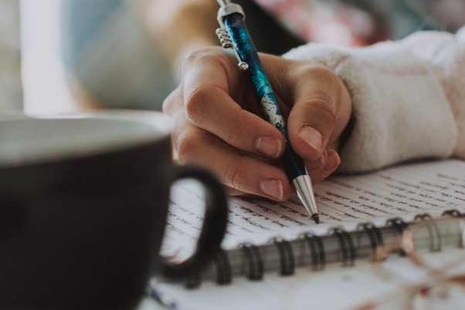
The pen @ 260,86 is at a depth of 43.8 cm.
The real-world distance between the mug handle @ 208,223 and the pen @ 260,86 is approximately 13.2 cm.
